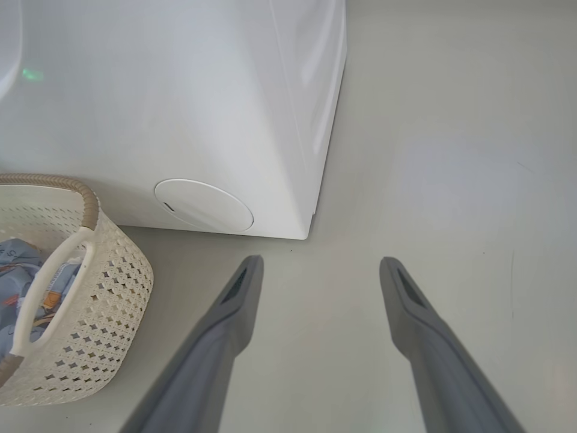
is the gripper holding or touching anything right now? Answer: no, its fingers are open and there's nothing between them.
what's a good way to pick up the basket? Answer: lift it by its handle or rim
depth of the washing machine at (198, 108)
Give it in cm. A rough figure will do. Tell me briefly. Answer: 20 centimetres.
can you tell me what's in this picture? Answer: an open gray gripper points at a pale gray floor, with the lower part of a white appliance and a cream plastic basket holding some bluish items off to the left.
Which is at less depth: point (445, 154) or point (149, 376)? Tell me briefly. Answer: Point (149, 376) is nearer.
